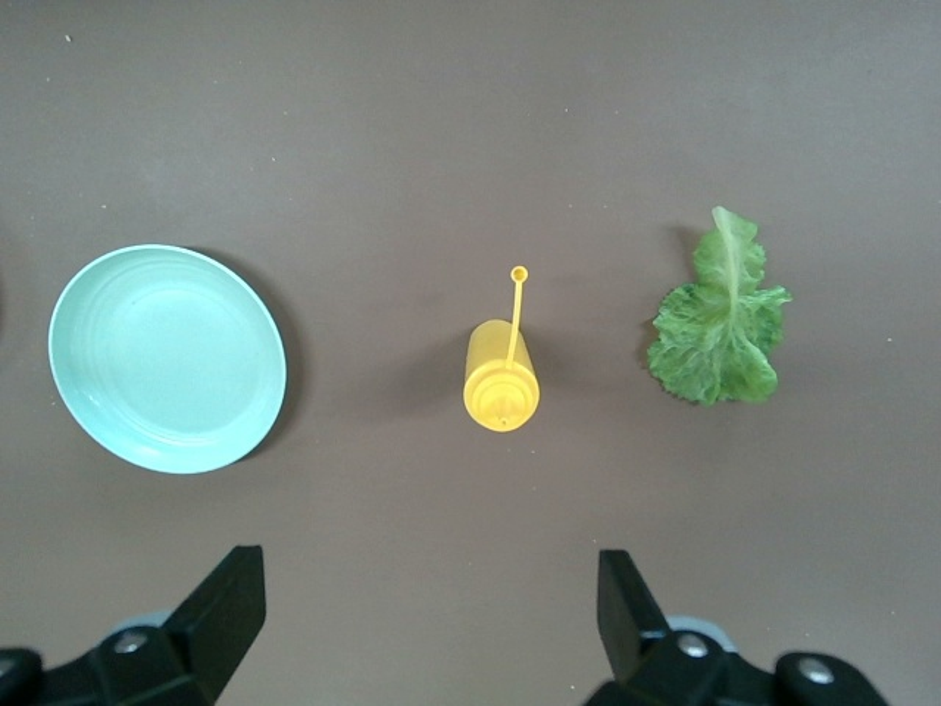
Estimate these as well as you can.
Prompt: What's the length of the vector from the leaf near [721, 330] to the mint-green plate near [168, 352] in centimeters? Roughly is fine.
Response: 47 centimetres

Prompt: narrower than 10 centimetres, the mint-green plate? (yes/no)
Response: no

